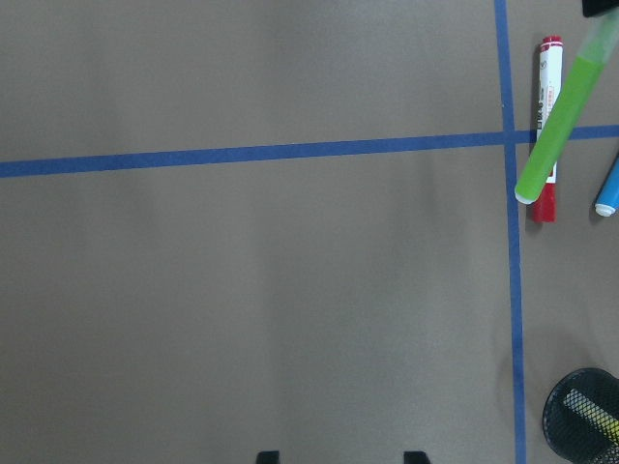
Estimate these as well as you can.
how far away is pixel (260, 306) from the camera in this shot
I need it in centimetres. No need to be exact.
33 cm
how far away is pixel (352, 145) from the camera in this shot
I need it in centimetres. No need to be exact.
33 cm
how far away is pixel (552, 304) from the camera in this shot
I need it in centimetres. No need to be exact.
37 cm
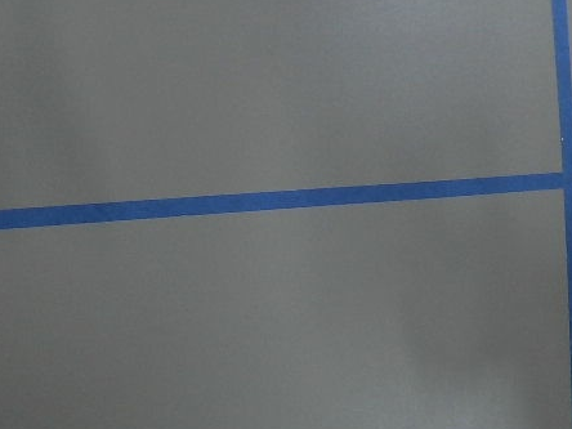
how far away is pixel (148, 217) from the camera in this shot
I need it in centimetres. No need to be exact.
32 cm
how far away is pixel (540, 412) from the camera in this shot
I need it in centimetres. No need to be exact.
36 cm
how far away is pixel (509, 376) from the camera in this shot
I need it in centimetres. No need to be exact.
36 cm
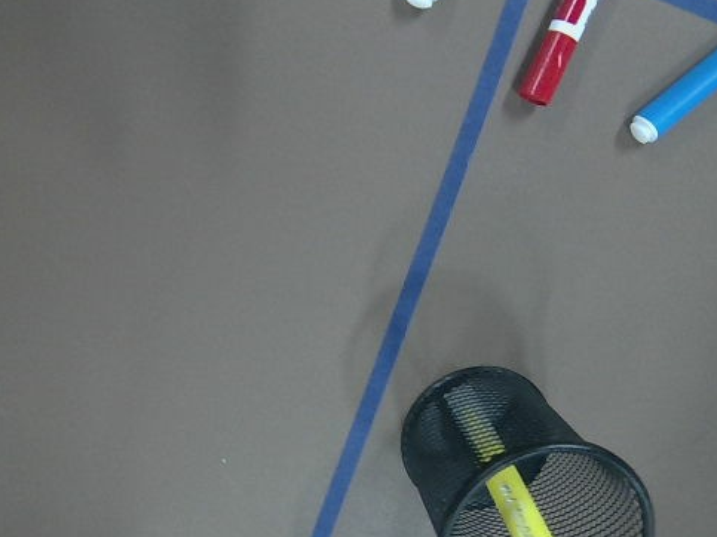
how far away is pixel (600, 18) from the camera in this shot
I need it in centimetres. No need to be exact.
33 cm
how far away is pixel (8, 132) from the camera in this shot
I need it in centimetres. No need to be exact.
30 cm
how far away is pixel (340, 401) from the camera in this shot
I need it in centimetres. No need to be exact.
35 cm
